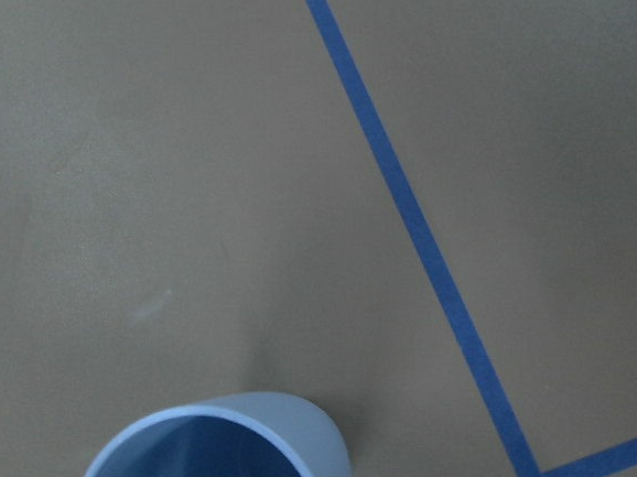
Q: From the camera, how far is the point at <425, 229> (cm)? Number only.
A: 24.5
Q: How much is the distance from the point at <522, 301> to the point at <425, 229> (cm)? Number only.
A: 5.5
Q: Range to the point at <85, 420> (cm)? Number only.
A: 26.5
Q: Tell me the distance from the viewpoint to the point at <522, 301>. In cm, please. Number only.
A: 23.3
